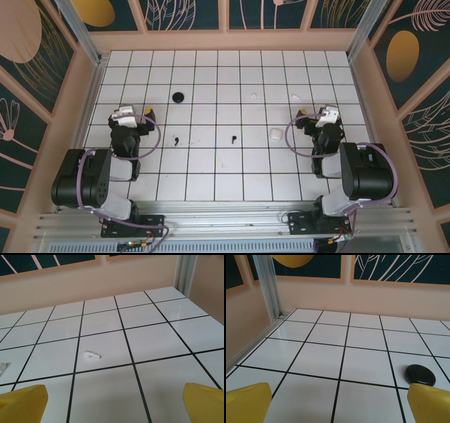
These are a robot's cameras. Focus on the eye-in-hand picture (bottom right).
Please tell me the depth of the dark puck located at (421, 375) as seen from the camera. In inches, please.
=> approximately 9.5 inches
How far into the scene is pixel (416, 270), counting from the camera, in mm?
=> approximately 398 millimeters
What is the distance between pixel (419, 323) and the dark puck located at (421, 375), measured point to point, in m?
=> approximately 0.255 meters
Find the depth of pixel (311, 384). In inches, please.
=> approximately 9.4 inches
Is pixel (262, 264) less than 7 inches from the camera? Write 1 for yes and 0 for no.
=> 0
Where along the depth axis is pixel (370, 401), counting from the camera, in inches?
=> approximately 8.5 inches
